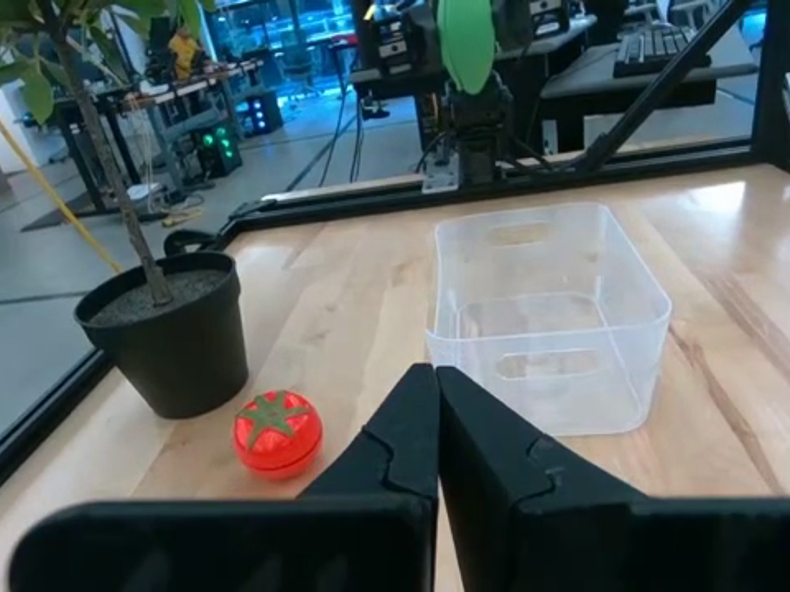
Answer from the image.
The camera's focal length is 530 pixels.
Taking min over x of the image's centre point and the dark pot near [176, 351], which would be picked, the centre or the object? The object
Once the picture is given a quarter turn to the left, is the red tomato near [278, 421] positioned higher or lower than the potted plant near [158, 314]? Higher
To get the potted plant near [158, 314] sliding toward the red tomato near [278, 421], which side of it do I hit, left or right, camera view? Left
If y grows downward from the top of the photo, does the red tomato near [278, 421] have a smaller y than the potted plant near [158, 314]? No
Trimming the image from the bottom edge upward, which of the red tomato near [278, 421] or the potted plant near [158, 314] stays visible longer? The potted plant
